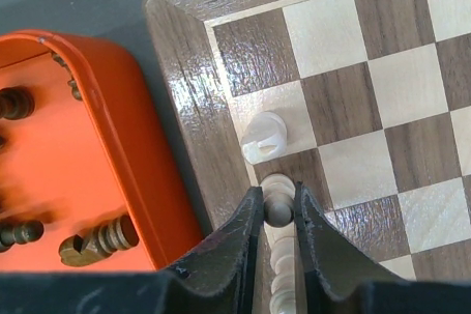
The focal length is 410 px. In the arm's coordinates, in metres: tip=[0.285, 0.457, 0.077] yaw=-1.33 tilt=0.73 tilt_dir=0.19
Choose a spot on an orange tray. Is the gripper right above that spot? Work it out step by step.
Orange tray: pixel (79, 163)
Where the gripper would land: (280, 182)
Error right in the image ≈ -0.099 m
Error up in the image ≈ 0.001 m
Image right, in the arm's axes = (cos(yaw), sin(yaw)) = (cos(-1.33), sin(-1.33)) = (0.238, -0.971)
Image up, in the arm's axes = (-sin(yaw), cos(yaw)) = (0.971, 0.238)
Move = error right * image right + error up * image up = -0.099 * (0.238, -0.971) + 0.001 * (0.971, 0.238) = (-0.023, 0.096) m
Goal = tip + move = (0.285, 0.457) + (-0.023, 0.096) = (0.262, 0.553) m
Distance to move = sqrt((-0.023)^2 + 0.096^2) = 0.099 m
Lined up (within 0.02 m)? 0.099 >= 0.02, so no
